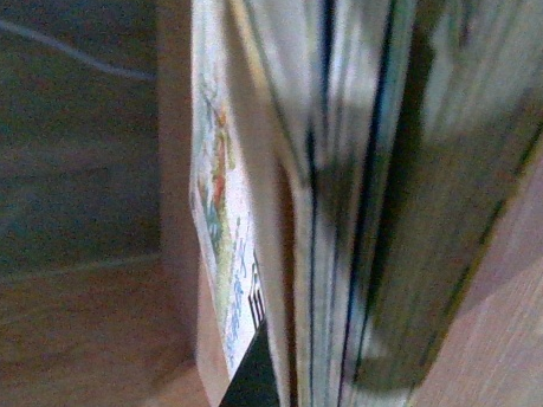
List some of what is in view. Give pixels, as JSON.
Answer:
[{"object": "paperback", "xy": [354, 233]}]

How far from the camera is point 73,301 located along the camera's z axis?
41.3cm

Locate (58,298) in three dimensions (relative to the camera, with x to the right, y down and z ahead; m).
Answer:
(-0.193, 0.086, 0.416)

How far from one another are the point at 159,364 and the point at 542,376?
0.265 m

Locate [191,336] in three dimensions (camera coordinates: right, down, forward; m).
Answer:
(-0.064, 0.105, 0.366)

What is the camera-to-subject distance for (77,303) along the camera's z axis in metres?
0.410

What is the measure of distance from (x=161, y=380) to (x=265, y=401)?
0.303 meters

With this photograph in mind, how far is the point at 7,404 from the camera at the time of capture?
32.2cm

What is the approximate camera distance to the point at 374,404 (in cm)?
6.6

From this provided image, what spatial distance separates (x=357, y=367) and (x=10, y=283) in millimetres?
450

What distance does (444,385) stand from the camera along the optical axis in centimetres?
15.8

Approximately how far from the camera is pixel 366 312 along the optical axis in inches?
2.56

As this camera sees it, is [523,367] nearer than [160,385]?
Yes

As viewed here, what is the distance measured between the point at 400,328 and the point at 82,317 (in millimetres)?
385

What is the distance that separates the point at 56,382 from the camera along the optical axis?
0.338 meters

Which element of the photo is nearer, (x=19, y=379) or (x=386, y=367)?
(x=386, y=367)

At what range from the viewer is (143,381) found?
0.342 m

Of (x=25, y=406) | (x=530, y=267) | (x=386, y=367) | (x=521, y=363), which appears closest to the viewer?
(x=386, y=367)
